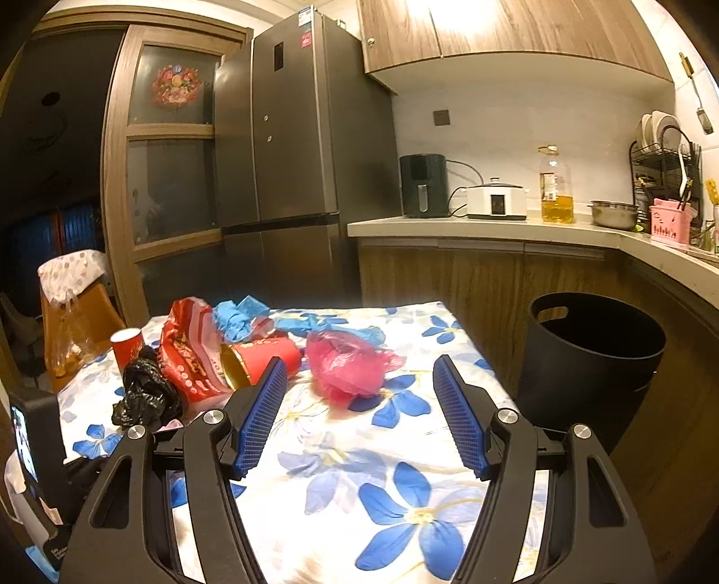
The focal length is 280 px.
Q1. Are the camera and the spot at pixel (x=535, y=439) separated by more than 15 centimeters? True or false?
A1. false

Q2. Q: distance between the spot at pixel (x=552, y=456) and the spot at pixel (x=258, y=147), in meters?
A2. The distance is about 1.259 meters.

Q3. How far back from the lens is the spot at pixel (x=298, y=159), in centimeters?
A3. Estimated at 93.1 centimeters.

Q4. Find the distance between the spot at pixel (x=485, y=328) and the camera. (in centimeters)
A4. About 90.4 centimeters.

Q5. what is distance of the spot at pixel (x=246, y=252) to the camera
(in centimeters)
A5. About 124.2 centimeters.

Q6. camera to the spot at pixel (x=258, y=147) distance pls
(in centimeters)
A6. Depth: 100.9 centimeters.

